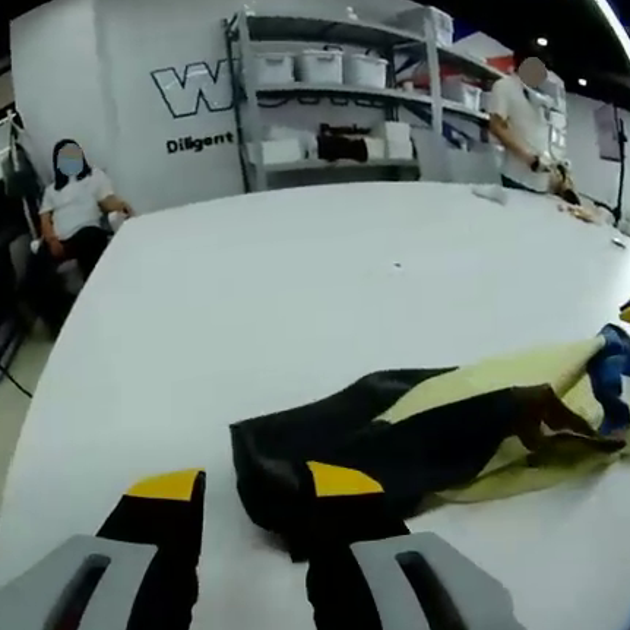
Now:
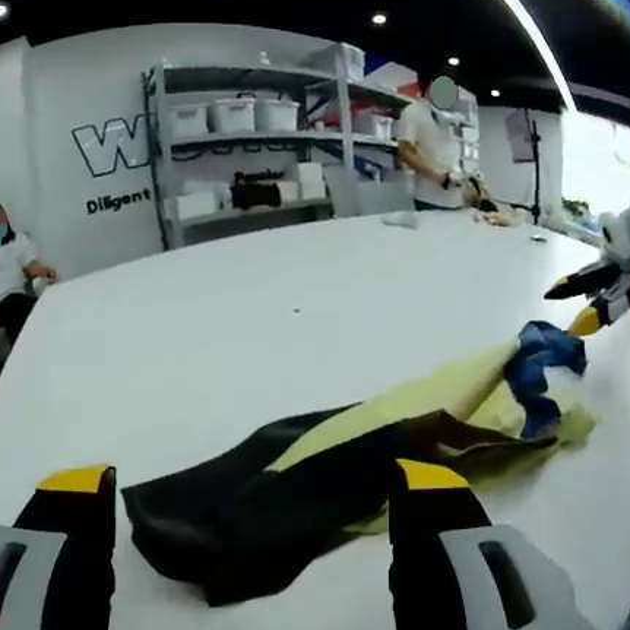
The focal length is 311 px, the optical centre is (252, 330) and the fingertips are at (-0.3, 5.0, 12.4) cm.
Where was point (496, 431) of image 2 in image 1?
[584, 421]
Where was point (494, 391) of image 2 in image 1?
[578, 383]
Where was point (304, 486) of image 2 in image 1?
[411, 443]
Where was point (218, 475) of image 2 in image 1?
[326, 418]
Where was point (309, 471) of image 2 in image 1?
[416, 428]
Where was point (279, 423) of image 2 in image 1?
[382, 374]
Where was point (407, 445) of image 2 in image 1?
[510, 416]
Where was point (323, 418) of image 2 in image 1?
[427, 376]
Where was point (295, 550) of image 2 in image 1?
[390, 509]
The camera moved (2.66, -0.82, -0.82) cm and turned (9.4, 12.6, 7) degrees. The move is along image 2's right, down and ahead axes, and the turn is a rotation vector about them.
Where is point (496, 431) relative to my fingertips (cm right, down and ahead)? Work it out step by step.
Same point in image 1: (584, 421)
Lens distortion: too large to triangulate
Depth by eye ~ 15.4 cm
Right of the camera ~ 16.5 cm
Down from the camera ~ 6.8 cm
Offset = (right, down, depth) - fingertips = (16.5, 6.8, 15.4) - (-0.3, 5.0, 12.4) = (16.8, 1.8, 3.0) cm
If I closed now, would that point be between the fingertips? no
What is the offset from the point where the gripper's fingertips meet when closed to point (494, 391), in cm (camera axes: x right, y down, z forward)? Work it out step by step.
Same point in image 1: (578, 383)
Lens distortion: too large to triangulate
Depth by eye ~ 21.6 cm
Right of the camera ~ 22.1 cm
Down from the camera ~ 5.5 cm
Offset = (right, down, depth) - fingertips = (22.1, 5.5, 21.6) - (-0.3, 5.0, 12.4) = (22.4, 0.5, 9.2) cm
If I closed now, would that point be between the fingertips? no
